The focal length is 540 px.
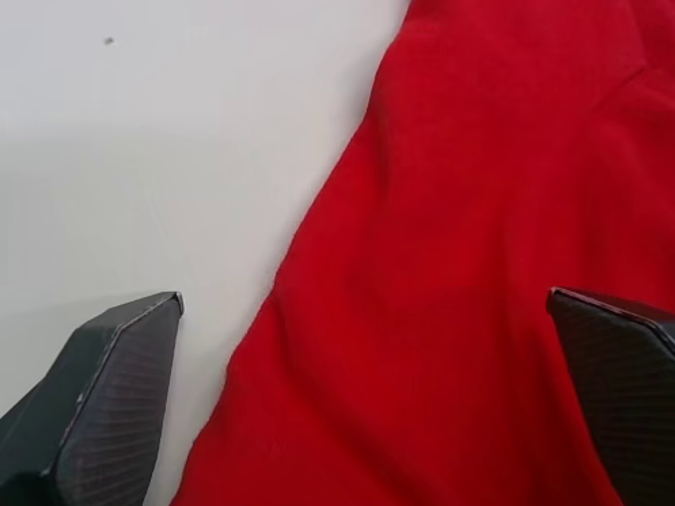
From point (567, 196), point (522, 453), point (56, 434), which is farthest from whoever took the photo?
point (567, 196)

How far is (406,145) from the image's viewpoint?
123 millimetres

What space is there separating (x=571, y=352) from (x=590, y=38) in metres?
0.110

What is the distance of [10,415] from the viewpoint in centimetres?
5.9

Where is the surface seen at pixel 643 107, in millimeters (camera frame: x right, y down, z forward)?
(81, -39, 147)

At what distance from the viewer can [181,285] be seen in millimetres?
105

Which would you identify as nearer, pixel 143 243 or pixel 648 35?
pixel 143 243

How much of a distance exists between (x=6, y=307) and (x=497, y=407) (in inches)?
3.71

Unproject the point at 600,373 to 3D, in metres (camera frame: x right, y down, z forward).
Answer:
(0.040, 0.018, 0.083)

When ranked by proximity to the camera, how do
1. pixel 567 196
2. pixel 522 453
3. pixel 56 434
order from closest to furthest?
pixel 56 434 < pixel 522 453 < pixel 567 196

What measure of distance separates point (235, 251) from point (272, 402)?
0.114 ft

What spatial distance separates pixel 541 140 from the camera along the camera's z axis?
0.441 feet

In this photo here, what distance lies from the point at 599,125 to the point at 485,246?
0.055m

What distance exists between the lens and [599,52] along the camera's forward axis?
0.513 ft

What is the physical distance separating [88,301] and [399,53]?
0.098 metres

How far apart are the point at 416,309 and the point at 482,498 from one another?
35mm

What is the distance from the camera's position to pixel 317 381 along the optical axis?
0.298ft

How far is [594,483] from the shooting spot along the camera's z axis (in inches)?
3.51

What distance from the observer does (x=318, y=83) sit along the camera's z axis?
13.9 centimetres

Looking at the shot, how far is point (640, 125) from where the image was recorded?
0.144 metres

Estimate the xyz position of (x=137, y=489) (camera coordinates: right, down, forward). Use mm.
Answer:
(-27, 32, 70)

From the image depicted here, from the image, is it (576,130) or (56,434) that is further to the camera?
(576,130)
